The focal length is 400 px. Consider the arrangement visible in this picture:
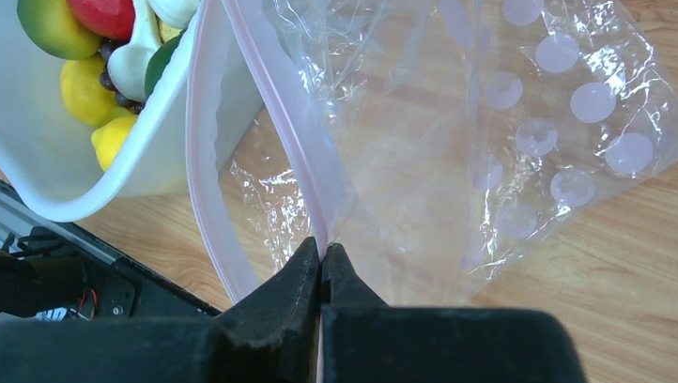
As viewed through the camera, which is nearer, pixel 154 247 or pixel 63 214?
pixel 63 214

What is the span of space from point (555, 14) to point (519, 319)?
0.35 metres

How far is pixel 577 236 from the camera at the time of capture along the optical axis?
300 millimetres

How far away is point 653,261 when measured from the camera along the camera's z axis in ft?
0.92

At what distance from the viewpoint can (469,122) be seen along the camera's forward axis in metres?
0.33

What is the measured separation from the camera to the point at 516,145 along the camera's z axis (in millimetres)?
319

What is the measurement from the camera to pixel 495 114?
326 millimetres

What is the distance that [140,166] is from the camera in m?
0.30

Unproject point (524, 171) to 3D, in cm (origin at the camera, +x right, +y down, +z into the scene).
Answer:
(14.6, -1.6, 31.5)

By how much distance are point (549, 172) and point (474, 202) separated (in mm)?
60

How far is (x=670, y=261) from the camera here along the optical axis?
278mm

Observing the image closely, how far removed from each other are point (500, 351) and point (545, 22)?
350mm

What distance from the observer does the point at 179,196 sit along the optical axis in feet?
1.46

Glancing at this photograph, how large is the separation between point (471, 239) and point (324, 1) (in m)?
0.25

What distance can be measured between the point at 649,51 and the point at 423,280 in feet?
0.78

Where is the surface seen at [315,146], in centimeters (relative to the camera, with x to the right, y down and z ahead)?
(-0.8, -1.6, 14.5)

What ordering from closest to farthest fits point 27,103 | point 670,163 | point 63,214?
point 670,163, point 63,214, point 27,103

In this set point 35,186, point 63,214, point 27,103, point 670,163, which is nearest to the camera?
point 670,163

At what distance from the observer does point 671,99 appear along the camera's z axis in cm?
28.2

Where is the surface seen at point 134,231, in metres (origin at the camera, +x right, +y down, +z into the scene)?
(-0.239, 0.047, 0.470)

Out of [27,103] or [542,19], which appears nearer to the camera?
[542,19]

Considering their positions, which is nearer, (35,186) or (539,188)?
(539,188)
